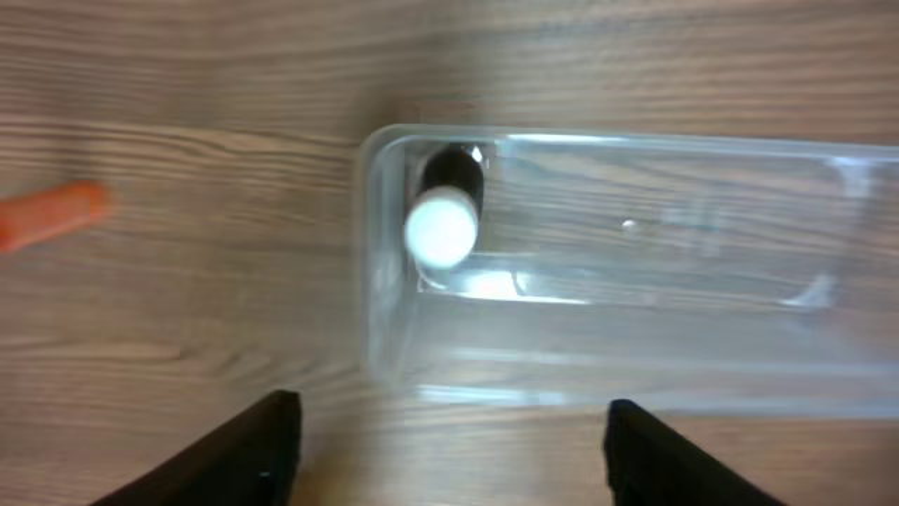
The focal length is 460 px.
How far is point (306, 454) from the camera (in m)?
0.372
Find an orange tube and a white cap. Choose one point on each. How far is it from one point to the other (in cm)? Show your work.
Orange tube: at (42, 215), depth ≈ 25.3 cm
White cap: at (441, 219), depth ≈ 18.2 cm
Offset in the image plane ≈ 22.6 cm
Depth offset = 25.3 − 18.2 = 7.1 cm
Straight-line distance = √(offset in the image plane² + depth offset²) = √(22.6² + 7.1²) = 23.7 cm
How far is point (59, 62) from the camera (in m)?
0.273
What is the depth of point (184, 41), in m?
0.268
